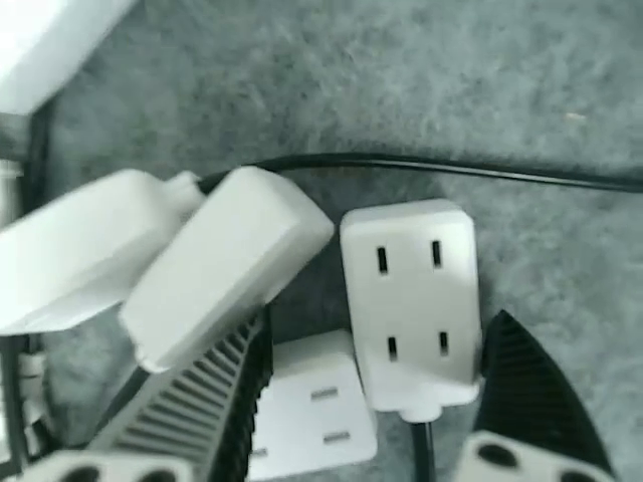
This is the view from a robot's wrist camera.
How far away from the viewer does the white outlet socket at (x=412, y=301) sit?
about 10.6 cm

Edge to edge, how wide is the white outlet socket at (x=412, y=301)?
about 3.0 cm

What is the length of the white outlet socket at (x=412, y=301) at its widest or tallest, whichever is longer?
about 5.6 cm

